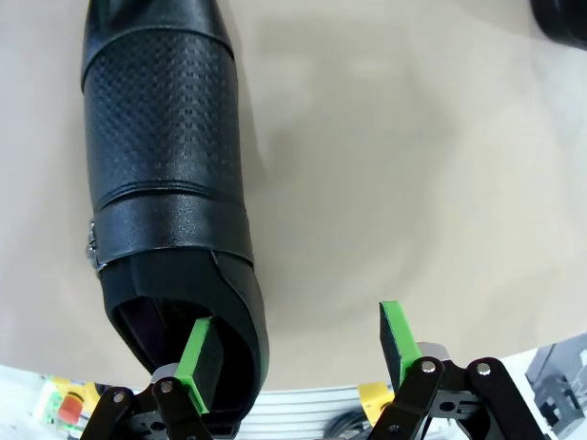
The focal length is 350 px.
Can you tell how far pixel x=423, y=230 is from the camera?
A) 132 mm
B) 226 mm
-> B) 226 mm
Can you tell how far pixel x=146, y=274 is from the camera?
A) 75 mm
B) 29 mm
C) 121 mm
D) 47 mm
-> C) 121 mm
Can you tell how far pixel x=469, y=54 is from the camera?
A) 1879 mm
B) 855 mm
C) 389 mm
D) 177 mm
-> D) 177 mm
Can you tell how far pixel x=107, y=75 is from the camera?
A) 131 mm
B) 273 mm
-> A) 131 mm
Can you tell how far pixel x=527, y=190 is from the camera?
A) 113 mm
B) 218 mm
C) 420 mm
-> B) 218 mm
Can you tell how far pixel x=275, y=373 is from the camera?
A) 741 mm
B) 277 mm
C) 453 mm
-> B) 277 mm
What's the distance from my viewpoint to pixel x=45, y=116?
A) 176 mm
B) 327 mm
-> A) 176 mm
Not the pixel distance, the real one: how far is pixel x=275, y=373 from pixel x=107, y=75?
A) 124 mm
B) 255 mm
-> B) 255 mm
